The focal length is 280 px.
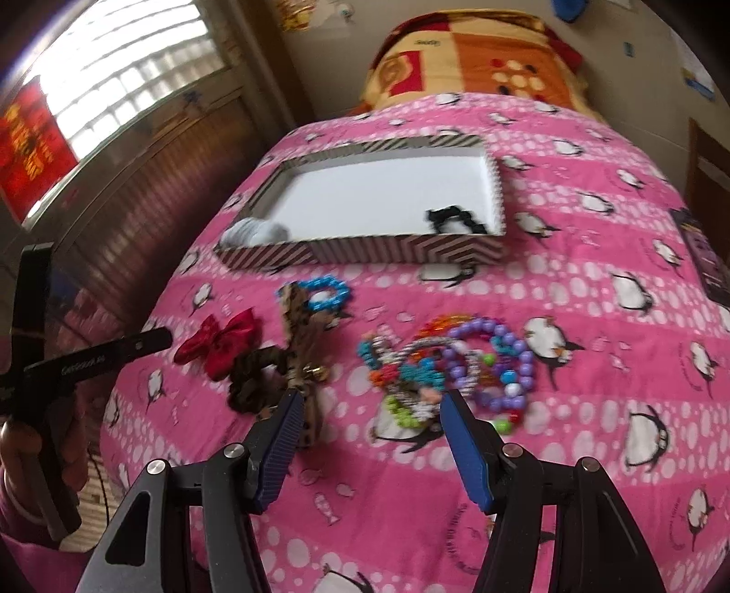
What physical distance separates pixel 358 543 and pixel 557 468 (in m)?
0.141

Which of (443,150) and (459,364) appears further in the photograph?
(443,150)

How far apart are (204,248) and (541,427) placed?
0.484 meters

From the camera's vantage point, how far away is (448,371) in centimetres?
19.1

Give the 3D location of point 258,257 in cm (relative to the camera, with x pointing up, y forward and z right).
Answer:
(7.5, 29.8, -12.4)

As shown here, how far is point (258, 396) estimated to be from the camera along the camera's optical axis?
212mm

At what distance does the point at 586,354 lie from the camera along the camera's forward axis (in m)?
0.166

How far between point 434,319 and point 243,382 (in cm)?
16.2

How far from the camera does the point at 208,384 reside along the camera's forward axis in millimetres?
246

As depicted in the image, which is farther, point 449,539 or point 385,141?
point 385,141

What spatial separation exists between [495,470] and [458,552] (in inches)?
4.54

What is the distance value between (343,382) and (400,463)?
0.248 feet

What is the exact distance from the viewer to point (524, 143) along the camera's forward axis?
0.322m

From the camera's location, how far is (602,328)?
0.171 m

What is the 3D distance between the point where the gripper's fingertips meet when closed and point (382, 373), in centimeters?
5.8

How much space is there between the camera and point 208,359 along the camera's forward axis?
0.755 ft

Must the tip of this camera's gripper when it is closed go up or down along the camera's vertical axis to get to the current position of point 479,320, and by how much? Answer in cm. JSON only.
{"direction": "up", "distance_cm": 3.9}

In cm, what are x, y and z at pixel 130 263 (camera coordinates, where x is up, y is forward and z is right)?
(11.8, 39.5, -46.4)

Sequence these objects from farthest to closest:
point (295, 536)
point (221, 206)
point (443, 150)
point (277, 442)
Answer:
1. point (221, 206)
2. point (443, 150)
3. point (295, 536)
4. point (277, 442)

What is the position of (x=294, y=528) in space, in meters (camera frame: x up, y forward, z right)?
(-0.144, 0.155, -0.051)

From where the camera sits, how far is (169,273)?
19.36 inches

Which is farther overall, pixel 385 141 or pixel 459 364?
pixel 385 141

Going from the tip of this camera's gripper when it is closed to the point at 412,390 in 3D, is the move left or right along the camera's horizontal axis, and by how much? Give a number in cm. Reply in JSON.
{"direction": "right", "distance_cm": 2.9}

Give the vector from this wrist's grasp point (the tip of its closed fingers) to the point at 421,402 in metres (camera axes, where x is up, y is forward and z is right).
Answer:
(-0.014, 0.046, 0.034)

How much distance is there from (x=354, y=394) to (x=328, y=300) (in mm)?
92

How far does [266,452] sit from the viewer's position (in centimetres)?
7.4

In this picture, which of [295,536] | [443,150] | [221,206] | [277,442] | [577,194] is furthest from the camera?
[221,206]
